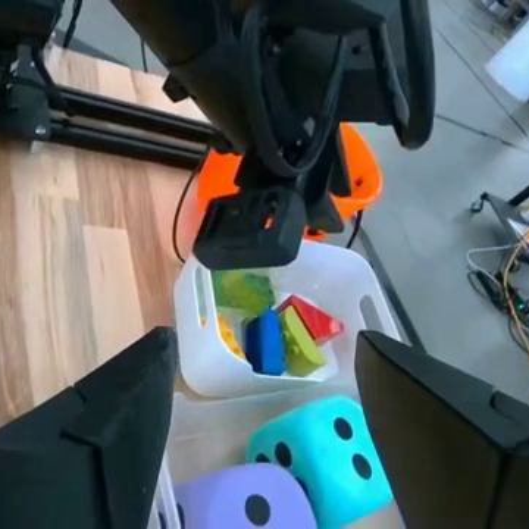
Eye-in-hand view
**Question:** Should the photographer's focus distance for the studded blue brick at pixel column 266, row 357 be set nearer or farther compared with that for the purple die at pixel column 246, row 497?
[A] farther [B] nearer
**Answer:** A

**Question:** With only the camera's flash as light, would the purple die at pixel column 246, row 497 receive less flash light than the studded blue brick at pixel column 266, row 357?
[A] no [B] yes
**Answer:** A

